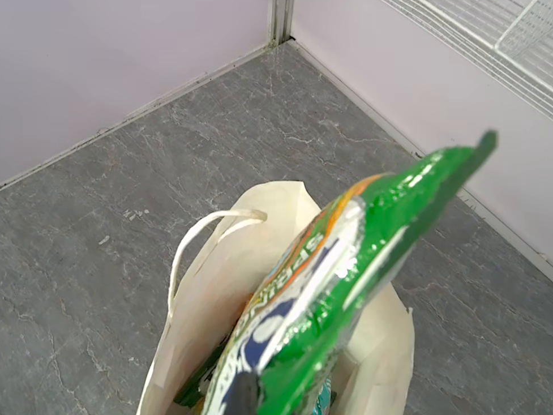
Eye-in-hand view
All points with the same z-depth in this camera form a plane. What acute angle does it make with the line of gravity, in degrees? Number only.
61
